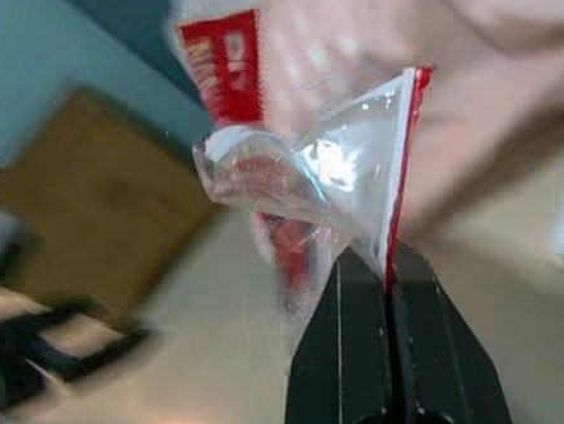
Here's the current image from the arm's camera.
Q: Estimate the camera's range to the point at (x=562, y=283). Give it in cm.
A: ~23.5 centimetres
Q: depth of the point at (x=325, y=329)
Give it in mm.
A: ~78 millimetres
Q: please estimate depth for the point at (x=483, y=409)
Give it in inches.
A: ~2.6 inches
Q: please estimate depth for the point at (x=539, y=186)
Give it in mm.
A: ~263 millimetres
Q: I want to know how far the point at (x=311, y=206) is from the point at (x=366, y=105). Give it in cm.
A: ~2.9 centimetres
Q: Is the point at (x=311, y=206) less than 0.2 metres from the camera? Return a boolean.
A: true
